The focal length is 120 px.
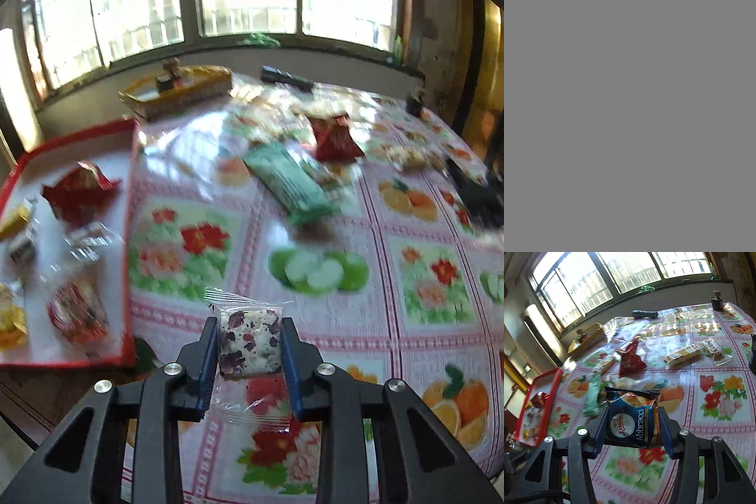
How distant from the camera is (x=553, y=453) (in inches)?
1.99

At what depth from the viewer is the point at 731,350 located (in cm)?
19.8

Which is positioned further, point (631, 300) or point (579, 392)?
point (631, 300)

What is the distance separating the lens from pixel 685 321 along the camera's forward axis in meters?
0.381

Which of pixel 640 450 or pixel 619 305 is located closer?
pixel 640 450

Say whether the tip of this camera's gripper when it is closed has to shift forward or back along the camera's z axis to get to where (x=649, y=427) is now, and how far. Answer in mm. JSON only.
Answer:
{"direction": "back", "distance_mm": 37}

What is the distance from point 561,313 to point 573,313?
0.314 m

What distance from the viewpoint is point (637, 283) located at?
1.125m

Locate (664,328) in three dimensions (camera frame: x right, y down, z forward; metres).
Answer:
(0.125, -0.183, 0.402)

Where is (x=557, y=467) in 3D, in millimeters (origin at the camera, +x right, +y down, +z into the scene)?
(-45, 55, 47)

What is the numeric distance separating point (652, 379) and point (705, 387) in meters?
0.112

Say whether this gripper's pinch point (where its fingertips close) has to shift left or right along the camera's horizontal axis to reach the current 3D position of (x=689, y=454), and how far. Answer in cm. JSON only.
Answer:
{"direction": "right", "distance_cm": 2.9}

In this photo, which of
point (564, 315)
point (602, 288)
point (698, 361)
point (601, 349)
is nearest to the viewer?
point (698, 361)

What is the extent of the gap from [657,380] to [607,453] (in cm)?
17.1

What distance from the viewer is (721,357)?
197mm

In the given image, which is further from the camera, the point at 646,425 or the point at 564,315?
the point at 564,315

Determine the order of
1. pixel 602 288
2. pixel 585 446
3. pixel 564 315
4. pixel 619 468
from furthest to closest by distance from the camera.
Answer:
pixel 564 315, pixel 602 288, pixel 619 468, pixel 585 446

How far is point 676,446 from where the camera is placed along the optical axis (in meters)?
0.063

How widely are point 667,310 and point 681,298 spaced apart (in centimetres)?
64.2

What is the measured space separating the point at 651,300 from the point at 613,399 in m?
1.270

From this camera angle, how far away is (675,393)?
201 mm

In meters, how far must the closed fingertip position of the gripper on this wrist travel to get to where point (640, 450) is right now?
0.076

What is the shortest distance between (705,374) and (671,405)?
0.302 feet

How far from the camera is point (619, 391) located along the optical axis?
11.8cm

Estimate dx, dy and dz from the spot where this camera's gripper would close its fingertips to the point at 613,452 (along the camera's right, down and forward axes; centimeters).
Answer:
(-3.2, 8.4, 4.1)

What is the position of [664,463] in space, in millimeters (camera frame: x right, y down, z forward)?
(46, 116, 126)

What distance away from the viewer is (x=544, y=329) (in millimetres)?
1479
